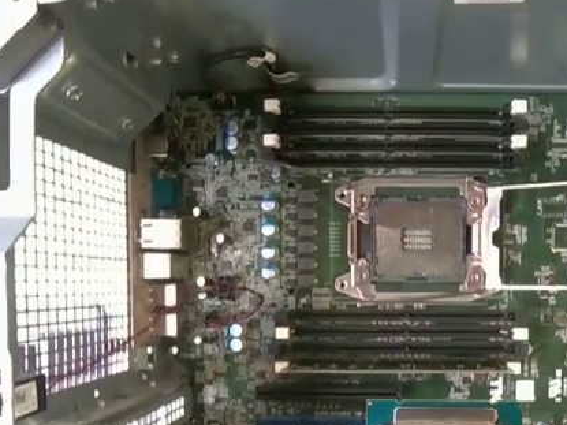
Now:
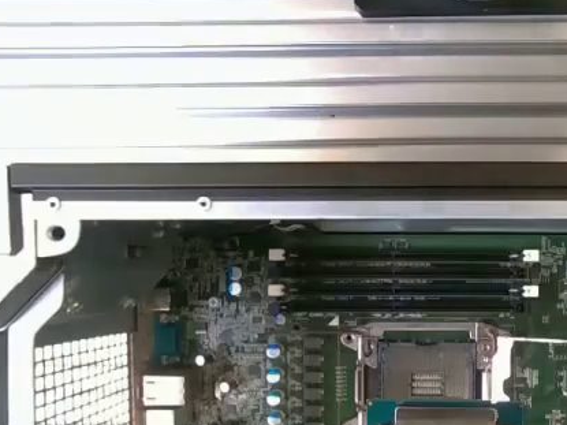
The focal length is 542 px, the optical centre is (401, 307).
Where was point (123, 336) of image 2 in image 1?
[121, 173]
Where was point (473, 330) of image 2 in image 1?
[463, 186]
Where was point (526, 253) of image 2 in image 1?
[515, 104]
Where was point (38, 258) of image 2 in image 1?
[39, 6]
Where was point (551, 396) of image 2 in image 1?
[540, 254]
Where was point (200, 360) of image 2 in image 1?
[196, 211]
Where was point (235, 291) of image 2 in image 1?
[231, 146]
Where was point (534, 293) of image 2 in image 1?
[523, 143]
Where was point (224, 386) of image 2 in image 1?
[220, 237]
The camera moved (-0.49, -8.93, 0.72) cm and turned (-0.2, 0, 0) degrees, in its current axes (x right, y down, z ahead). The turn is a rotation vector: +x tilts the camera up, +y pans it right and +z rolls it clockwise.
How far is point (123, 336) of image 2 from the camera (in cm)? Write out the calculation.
Match in image 1: (121, 173)
Lens distortion: small
Corrected for the turn = (121, 173) rotated by (0.2, 0, 0) degrees = (121, 171)
Parallax in y = 171 − 336 = -165 px
Pixels from centre = 171 − 307 = -136 px
Depth = (focal length × move down − pixels from centre × move ahead) / parallax = (542 × (-8.93) − (-136) × 0.72) / (-165) = (-4840.06 − (-97.92)) / (-165) = -4742.14 / (-165) = 28.7 cm
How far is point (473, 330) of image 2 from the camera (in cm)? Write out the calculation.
Match in image 1: (463, 186)
Lens distortion: small
Corrected for the turn = (463, 186) rotated by (0.2, 0, 0) degrees = (463, 184)
Parallax in y = 184 − 330 = -146 px
Pixels from centre = 184 − 307 = -123 px
Depth = (focal length × move down − pixels from centre × move ahead) / parallax = (542 × (-8.93) − (-123) × 0.72) / (-146) = (-4840.06 − (-88.56)) / (-146) = -4751.5 / (-146) = 32.5 cm
